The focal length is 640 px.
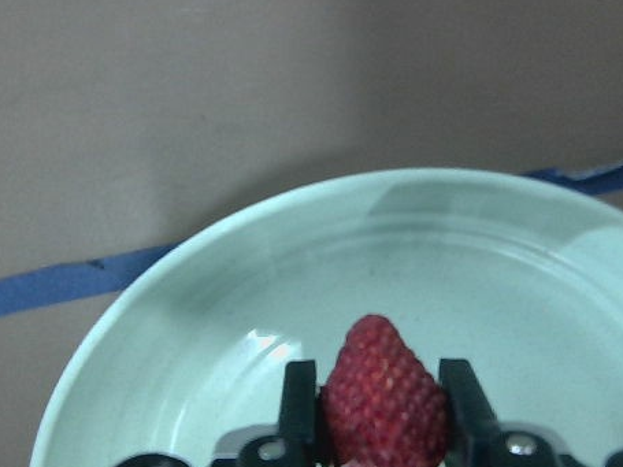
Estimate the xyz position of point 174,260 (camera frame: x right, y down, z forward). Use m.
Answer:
(-0.031, 0.006, 0.148)

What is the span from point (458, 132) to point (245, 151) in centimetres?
5.4

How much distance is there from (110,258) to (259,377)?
0.164ft

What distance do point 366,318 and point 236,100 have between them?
2.47 inches

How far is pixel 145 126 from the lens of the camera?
0.16 metres

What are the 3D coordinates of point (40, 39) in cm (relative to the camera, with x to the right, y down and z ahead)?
(-6.5, -4.7, 15.8)

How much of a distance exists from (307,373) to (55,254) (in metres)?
0.07

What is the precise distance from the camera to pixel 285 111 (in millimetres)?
161

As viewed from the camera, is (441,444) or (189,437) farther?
(189,437)

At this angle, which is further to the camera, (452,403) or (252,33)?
(252,33)

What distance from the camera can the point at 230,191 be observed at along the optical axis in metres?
0.17

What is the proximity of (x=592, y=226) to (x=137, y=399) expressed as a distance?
119mm

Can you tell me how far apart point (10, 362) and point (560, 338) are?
0.15 meters

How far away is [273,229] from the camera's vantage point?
151 mm

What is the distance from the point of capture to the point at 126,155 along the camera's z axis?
16.4 cm

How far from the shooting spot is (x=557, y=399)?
17.2cm

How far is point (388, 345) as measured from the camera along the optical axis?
13.9cm

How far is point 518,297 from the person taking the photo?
0.16m

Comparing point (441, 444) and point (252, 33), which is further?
point (252, 33)

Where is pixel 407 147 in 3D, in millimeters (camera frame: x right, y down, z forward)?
(24, -22, 163)

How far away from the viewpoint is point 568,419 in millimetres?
173
